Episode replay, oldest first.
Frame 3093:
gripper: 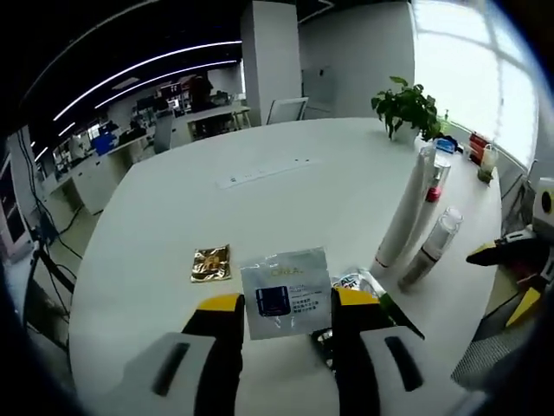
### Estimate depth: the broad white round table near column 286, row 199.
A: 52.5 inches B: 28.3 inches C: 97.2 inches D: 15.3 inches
D

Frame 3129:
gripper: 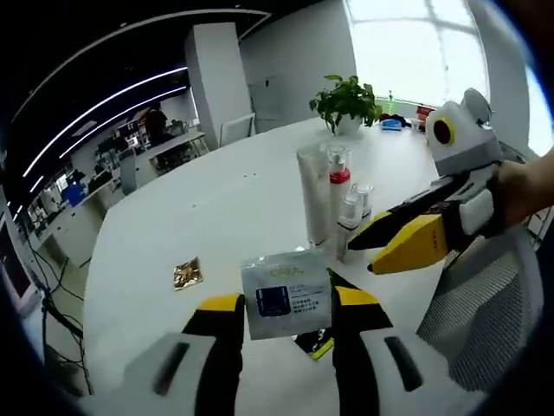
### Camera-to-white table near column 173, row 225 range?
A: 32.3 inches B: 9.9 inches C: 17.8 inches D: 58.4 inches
C

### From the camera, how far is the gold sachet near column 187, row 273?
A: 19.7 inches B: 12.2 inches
B

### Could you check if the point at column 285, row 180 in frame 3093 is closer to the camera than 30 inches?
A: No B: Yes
B

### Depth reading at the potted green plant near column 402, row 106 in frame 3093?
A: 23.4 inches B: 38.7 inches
A

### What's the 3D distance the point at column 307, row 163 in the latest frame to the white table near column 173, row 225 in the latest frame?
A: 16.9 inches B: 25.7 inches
A

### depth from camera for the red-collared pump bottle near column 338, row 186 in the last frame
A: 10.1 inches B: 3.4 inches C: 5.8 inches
A

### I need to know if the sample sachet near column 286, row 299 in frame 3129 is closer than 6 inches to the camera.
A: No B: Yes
B

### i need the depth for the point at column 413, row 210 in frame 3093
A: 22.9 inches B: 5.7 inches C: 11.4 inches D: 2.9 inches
B

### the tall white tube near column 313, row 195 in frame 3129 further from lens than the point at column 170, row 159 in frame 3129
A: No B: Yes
A

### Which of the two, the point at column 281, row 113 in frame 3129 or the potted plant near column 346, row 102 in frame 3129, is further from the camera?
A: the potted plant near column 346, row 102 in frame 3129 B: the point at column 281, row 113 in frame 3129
B

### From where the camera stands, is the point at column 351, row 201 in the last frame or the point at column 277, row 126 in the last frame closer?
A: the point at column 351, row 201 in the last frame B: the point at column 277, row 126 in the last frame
A

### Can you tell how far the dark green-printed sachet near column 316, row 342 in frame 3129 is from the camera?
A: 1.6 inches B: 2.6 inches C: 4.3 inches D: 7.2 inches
D

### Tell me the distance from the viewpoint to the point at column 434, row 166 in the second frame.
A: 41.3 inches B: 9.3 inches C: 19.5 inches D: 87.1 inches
C

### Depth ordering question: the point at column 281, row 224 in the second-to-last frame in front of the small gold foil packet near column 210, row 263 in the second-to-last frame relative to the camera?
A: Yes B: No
B

